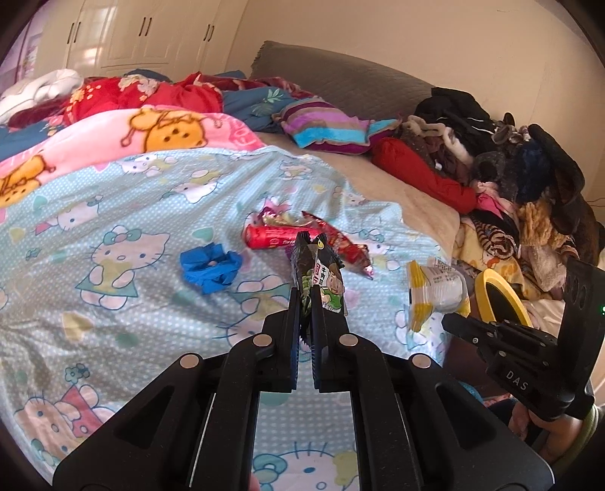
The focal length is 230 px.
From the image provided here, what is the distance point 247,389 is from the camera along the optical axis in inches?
2.11

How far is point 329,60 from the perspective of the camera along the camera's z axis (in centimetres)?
144.0

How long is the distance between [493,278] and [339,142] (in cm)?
66.1

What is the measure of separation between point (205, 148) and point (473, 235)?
1036 millimetres

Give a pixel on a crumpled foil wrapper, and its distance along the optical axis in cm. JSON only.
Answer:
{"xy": [274, 215], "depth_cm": 32.1}

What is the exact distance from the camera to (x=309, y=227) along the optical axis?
0.31m

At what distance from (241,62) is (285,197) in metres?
2.73

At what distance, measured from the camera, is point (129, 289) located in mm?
180

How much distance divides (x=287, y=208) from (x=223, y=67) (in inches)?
117.78

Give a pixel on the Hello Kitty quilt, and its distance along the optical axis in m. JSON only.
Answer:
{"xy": [151, 233], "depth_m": 0.245}

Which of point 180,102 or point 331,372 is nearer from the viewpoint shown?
point 331,372

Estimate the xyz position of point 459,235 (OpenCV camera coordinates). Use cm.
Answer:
(68.8, -2.3, 85.4)

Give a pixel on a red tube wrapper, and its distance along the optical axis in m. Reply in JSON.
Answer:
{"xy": [269, 236], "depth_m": 0.277}

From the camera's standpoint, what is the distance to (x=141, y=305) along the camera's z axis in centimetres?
17.6

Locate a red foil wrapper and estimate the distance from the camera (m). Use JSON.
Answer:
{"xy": [340, 245], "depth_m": 0.316}

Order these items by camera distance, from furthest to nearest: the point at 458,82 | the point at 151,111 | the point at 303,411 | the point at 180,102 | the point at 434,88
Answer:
the point at 458,82
the point at 434,88
the point at 180,102
the point at 151,111
the point at 303,411

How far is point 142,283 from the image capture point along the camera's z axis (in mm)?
191

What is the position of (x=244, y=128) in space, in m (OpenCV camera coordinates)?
(-0.152, -0.294, 0.550)

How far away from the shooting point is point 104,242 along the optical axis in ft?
0.66

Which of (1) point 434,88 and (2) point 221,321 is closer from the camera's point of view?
(2) point 221,321

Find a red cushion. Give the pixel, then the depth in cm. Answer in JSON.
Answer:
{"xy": [424, 177], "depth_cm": 81.9}

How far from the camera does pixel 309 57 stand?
59.19 inches
